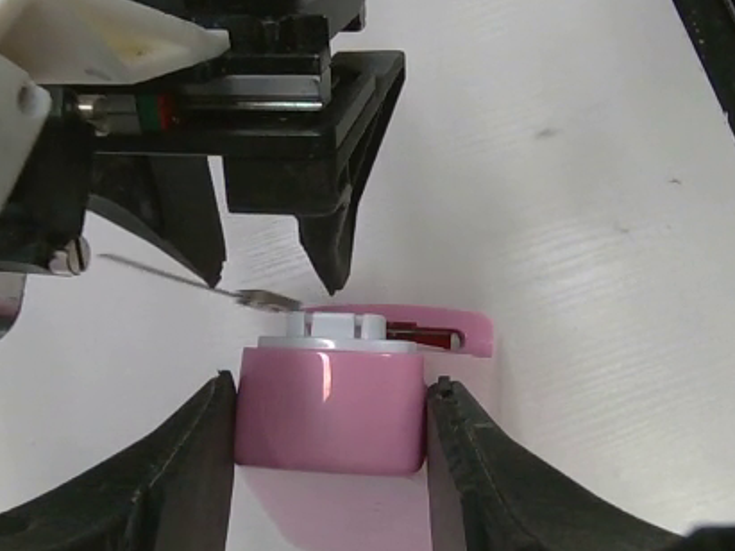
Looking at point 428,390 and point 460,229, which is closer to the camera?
point 428,390

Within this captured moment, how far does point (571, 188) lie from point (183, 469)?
291 mm

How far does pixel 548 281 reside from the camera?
1.114ft

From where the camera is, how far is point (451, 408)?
0.124m

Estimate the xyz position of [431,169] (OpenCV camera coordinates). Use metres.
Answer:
(0.033, -0.054, 0.360)

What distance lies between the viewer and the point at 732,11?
37.2cm

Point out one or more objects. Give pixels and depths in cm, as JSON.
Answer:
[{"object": "pink metronome", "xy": [328, 435], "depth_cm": 13.6}]

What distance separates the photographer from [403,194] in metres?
0.358

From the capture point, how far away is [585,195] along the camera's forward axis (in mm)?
349

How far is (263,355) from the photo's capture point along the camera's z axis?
143 millimetres

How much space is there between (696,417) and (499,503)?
0.273 metres

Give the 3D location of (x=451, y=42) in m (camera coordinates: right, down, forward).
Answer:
(0.045, -0.124, 0.378)

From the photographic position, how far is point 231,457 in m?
0.135

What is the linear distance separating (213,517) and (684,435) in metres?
0.262

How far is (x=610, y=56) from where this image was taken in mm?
367

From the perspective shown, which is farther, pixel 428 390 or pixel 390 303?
pixel 390 303

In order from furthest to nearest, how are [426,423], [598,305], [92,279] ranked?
1. [92,279]
2. [598,305]
3. [426,423]
